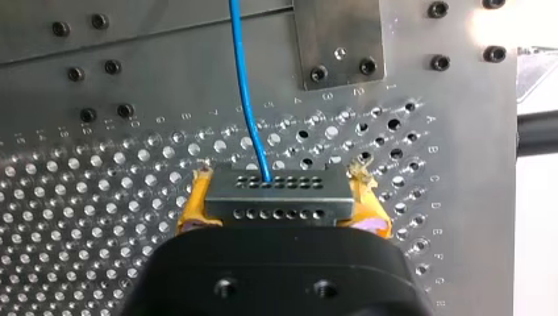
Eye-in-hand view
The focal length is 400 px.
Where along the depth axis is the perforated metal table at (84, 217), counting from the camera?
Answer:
32.1 cm
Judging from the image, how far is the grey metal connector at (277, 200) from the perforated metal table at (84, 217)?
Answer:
26.6 cm
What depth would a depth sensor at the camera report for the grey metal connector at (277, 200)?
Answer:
10.9 cm
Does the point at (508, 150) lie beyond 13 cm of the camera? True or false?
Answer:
true
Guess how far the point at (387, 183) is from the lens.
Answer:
29.0 cm
